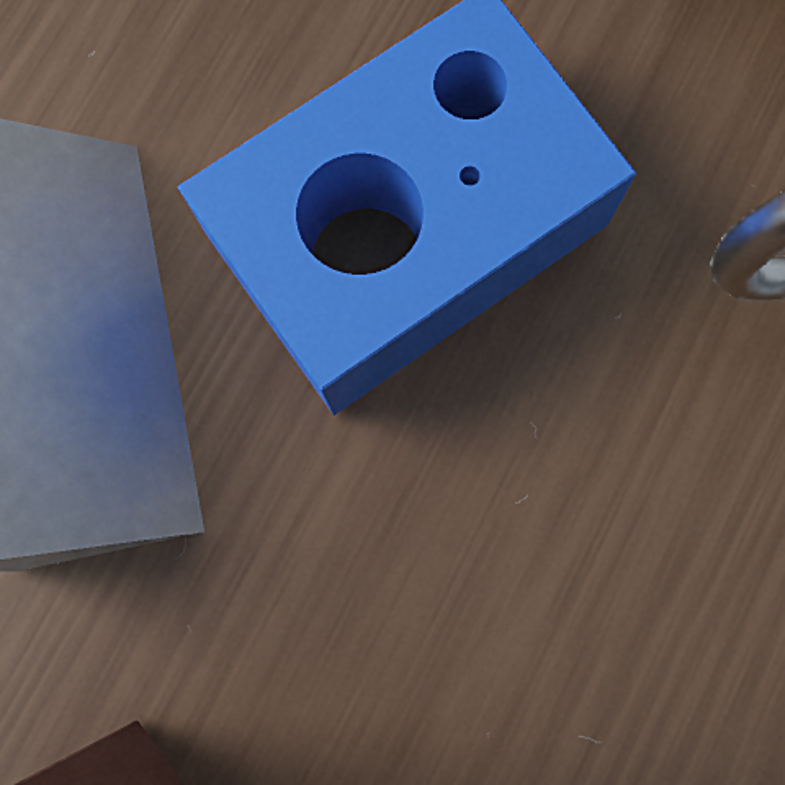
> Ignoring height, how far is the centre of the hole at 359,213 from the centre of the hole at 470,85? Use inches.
1.5 inches
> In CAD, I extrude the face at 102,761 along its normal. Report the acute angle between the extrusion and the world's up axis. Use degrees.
90°
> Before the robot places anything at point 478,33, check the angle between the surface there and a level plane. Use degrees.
0°
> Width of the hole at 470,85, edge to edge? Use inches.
0.7 inches
